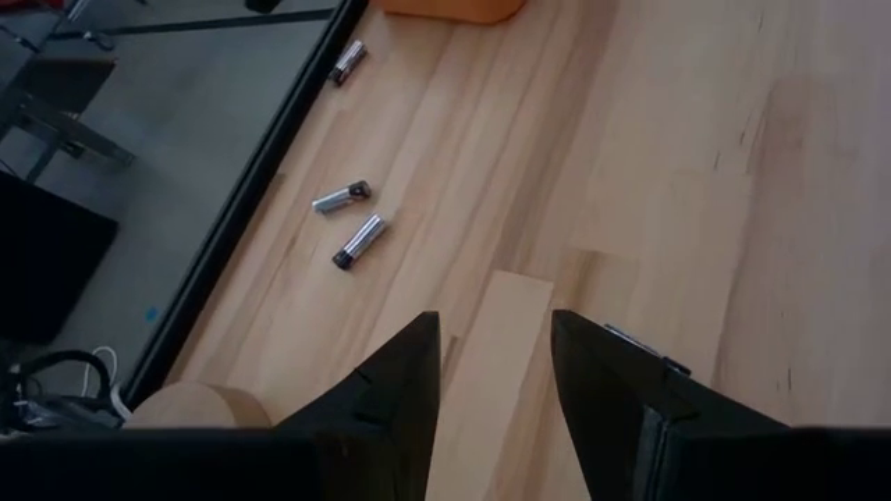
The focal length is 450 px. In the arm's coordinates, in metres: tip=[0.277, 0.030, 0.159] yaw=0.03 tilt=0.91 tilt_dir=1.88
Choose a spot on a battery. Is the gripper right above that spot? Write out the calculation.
Battery: pixel (372, 228)
Spot straight below the gripper: (570, 428)
Error right in the image ~ -0.127 m
Error up in the image ~ 0.149 m
Image right, in the arm's axes = (cos(yaw), sin(yaw)) = (cos(0.03), sin(0.03)) = (1.000, 0.030)
Image up, in the arm's axes = (-sin(yaw), cos(yaw)) = (-0.030, 1.000)
Move = error right * image right + error up * image up = -0.127 * (1.000, 0.030) + 0.149 * (-0.030, 1.000) = (-0.131, 0.145) m
New position = tip + move = (0.277, 0.030) + (-0.131, 0.145) = (0.146, 0.175) m
Length of the move = sqrt((-0.131)**2 + 0.145**2) = 0.195 m
Lined up (within 0.02 m)? 0.195 >= 0.02, so no
